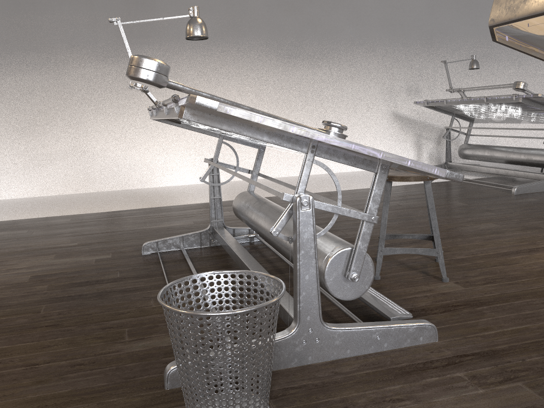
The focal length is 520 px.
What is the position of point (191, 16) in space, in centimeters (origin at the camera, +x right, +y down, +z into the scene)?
(-39, -90, 246)

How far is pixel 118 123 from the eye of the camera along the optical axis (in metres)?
6.30

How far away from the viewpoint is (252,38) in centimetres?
659

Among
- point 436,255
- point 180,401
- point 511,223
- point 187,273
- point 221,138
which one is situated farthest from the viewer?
point 511,223

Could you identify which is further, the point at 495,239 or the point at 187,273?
the point at 495,239

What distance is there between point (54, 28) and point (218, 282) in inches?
182

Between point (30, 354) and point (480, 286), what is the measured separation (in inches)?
77.0

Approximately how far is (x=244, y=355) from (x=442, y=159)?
664 centimetres

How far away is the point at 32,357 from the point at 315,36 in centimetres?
581

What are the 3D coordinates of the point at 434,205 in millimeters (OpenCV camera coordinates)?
(791, 6, 2569)

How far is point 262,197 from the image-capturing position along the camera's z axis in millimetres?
3067

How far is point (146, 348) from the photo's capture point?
1971mm

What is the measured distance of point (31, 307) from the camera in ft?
8.05

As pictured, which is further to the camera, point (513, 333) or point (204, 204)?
point (204, 204)

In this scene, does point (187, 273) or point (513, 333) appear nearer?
point (513, 333)

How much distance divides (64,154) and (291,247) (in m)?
4.78

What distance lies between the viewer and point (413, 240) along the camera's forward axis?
11.1 ft

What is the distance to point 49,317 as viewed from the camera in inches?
91.4

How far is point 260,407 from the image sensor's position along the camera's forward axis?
1437mm

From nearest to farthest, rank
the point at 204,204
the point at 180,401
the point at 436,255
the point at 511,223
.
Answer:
the point at 180,401
the point at 436,255
the point at 511,223
the point at 204,204

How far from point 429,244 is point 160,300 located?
2260 millimetres

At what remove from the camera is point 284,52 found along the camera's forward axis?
6.74 m

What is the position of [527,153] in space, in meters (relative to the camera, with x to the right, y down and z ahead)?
(2.66, -0.53, 5.47)
